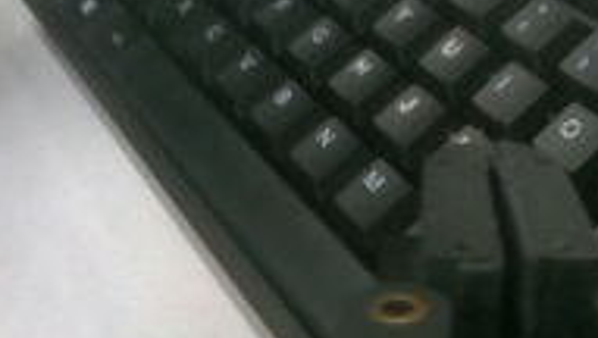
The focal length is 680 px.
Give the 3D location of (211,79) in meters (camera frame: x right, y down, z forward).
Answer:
(-0.023, -0.025, 0.193)

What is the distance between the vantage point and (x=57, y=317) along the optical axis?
7.59 inches

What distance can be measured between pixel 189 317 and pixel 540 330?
0.389ft

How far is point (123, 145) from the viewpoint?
21.8cm

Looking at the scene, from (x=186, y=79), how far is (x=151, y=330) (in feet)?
0.221

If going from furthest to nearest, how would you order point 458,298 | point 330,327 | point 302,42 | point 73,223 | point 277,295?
point 73,223 > point 302,42 > point 277,295 > point 330,327 > point 458,298

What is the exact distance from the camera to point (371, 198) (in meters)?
0.149

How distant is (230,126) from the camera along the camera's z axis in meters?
0.180

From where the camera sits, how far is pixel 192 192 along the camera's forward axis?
0.585 feet

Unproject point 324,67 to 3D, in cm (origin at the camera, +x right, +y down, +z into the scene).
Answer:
(0.7, -2.6, 17.7)

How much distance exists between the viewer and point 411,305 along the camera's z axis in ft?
0.224

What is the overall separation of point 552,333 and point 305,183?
97 millimetres

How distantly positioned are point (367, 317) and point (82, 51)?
18.3cm

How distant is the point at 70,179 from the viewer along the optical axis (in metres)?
0.219

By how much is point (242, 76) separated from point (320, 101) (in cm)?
2.3

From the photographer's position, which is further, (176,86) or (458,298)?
(176,86)

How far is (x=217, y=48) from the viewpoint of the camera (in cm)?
19.7

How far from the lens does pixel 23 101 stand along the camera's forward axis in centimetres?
24.9

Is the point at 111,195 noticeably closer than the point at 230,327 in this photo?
No

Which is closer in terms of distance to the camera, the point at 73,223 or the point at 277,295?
the point at 277,295

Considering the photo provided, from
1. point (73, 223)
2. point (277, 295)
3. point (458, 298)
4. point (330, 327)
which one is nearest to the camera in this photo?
point (458, 298)

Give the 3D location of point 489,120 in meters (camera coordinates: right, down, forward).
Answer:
(0.043, -0.011, 0.148)

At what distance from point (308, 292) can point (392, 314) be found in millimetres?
79
